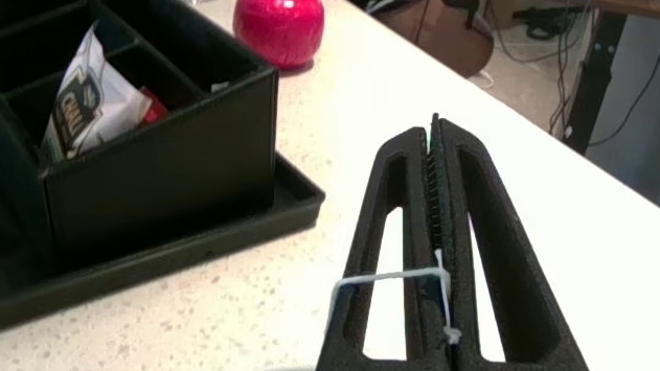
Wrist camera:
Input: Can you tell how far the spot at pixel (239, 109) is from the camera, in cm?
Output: Close to 33.5 centimeters.
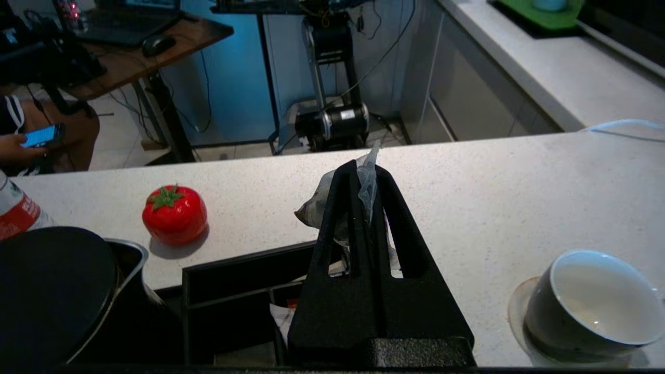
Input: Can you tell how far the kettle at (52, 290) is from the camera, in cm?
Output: Close to 20.8 centimeters.
